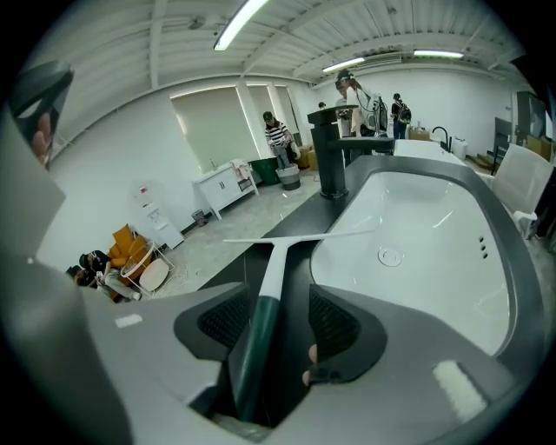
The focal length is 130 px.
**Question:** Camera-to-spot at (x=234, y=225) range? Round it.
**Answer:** about 6 feet

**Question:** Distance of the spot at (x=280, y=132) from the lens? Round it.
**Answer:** about 7 feet

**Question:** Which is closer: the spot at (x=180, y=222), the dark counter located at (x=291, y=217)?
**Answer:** the dark counter located at (x=291, y=217)

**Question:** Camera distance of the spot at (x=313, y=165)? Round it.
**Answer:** about 9 feet

